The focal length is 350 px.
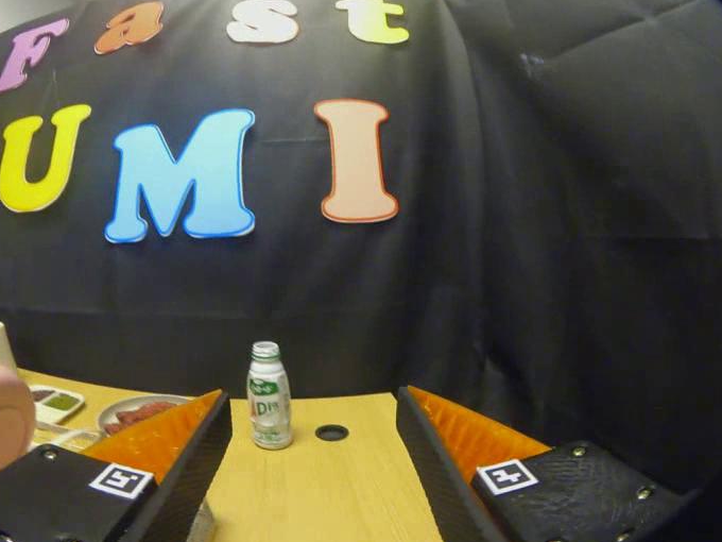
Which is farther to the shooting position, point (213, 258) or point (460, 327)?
point (460, 327)

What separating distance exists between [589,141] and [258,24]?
803 millimetres

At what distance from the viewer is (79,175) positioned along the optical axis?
1.847 feet

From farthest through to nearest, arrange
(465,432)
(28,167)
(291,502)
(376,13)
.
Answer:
1. (376,13)
2. (28,167)
3. (291,502)
4. (465,432)

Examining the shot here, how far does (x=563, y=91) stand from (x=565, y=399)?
2.101 ft

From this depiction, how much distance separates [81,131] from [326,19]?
0.694 m

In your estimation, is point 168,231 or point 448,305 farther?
point 448,305

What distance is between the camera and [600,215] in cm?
47.2

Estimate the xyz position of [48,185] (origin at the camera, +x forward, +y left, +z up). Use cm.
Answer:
(54.1, 72.1, 22.4)

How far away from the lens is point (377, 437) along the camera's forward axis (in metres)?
0.495

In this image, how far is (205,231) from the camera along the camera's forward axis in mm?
613

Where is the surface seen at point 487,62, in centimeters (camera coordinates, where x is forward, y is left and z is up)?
(64.8, -32.6, 55.9)

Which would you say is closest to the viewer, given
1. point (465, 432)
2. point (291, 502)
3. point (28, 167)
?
point (465, 432)

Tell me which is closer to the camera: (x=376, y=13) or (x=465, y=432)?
(x=465, y=432)

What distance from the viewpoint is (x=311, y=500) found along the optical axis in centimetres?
33.1

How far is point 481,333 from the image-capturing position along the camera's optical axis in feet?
2.519

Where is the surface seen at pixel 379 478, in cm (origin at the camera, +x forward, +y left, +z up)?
(38.0, -3.5, -31.2)

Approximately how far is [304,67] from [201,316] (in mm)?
658

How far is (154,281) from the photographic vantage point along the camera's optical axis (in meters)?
0.603

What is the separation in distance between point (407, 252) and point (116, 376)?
27.69 inches

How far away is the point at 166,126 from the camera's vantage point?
1.972 feet

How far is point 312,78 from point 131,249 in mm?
578

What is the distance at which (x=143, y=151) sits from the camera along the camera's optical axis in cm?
59.3
